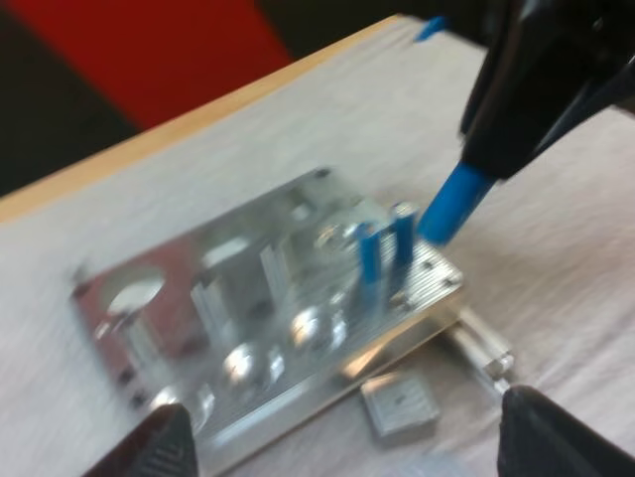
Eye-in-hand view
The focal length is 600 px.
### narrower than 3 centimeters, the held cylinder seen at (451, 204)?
yes

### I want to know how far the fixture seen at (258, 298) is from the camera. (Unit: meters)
~0.441 meters

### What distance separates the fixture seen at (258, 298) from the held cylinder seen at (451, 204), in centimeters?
~22.2 centimeters

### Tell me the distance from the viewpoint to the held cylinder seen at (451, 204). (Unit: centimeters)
~25.2 centimeters

